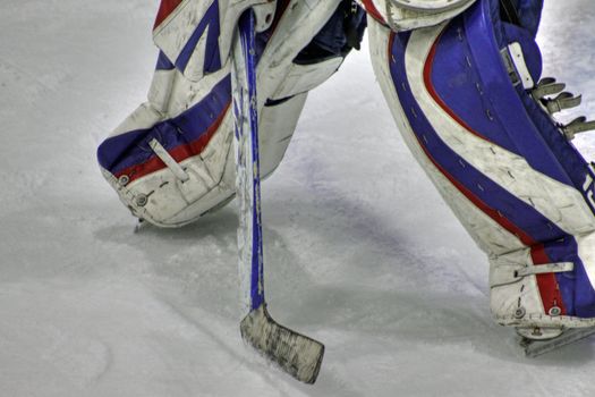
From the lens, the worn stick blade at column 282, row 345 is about 3.8 m away.
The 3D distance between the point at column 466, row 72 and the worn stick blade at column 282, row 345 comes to 0.7 m.
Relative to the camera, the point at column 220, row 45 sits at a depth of 4.1 m.
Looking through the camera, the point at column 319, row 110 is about 5.5 m away.
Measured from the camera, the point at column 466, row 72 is 3.7 m away.
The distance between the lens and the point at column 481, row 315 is 4.2 m.
